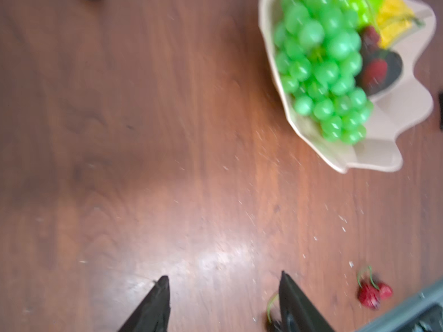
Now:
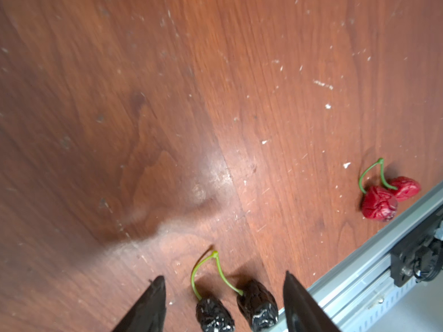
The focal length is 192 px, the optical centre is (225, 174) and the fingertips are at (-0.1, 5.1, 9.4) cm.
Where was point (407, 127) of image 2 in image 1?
[383, 252]
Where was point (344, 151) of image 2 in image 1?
[350, 255]
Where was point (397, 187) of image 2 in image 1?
[379, 288]
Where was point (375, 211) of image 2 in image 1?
[367, 301]
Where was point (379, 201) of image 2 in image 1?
[370, 295]
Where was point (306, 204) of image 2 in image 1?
[328, 281]
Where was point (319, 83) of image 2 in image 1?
[340, 217]
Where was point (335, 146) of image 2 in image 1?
[345, 251]
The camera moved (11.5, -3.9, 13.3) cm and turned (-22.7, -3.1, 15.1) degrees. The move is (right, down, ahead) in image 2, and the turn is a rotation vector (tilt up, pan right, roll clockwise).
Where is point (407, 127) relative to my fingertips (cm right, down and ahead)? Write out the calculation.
In image 1: (383, 252)
Lens distortion: small
Corrected for the turn = (383, 252) rotated by (22.7, 3.1, -15.1) degrees = (400, 130)
Parallax in x = 400 - 407 = -7 px, too small to triangulate
Estimated depth ≈ 18.9 cm
Right of the camera ≈ 18.0 cm
Down from the camera ≈ -4.4 cm
Offset = (right, down, depth) - fingertips = (18.0, -4.4, 18.9) - (-0.1, 5.1, 9.4) = (18.1, -9.5, 9.5) cm
Between the fingers? no
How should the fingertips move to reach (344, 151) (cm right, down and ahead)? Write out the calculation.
In image 1: (350, 255)
Lens distortion: small
Corrected for the turn = (350, 255) rotated by (22.7, 3.1, -15.1) degrees = (365, 141)
Parallax in x = 365 - 344 = 21 px
Pixels from centre = 365 - 225 = 140 px
Depth = (focal length × move right - pixels from centre × move ahead) / parallax = (192 × 11.5 - 140 × 13.3) / 21 = (2208 - 1862) / 21 = 346 / 21 = 16.5 cm
Right of the camera = (x - centre x) × depth / focal length = (344 - 225) × 16.5 / 192 = 10.2 cm
Down from the camera = (y - centre y) × depth / focal length = (151 - 174) × 16.5 / 192 = -2.0 cm
Offset = (right, down, depth) - fingertips = (10.2, -2.0, 16.5) - (-0.1, 5.1, 9.4) = (10.3, -7.1, 7.1) cm
Between the fingers? no
